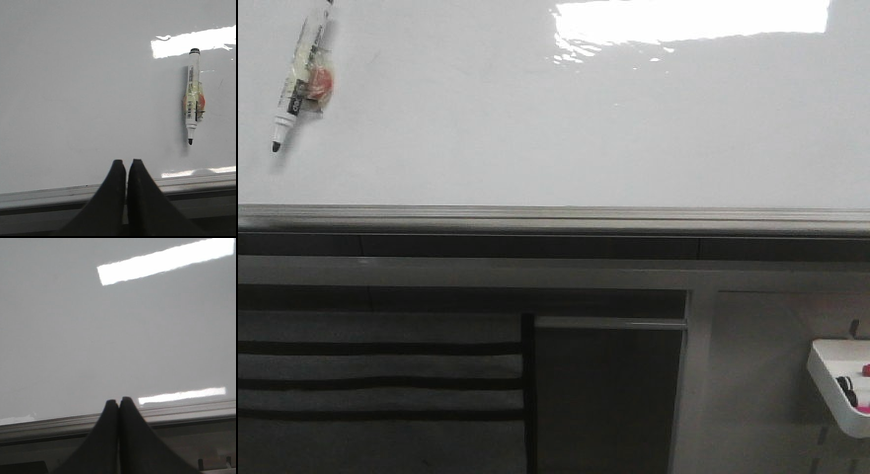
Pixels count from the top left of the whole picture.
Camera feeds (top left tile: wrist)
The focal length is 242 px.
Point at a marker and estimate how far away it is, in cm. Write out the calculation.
Position in the image: (194, 103)
Endpoints: (191, 144), (193, 48)
Apparent span = √((193 - 191)² + (144 - 48)²) = 96 px
Actual span ≈ 13.6 cm
Distance from the camera = focal length · actual span / apparent span = 242 · 13.6 / 96 = 34.3 cm
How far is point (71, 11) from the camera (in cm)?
41.3
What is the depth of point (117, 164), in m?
0.108
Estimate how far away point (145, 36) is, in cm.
38.8
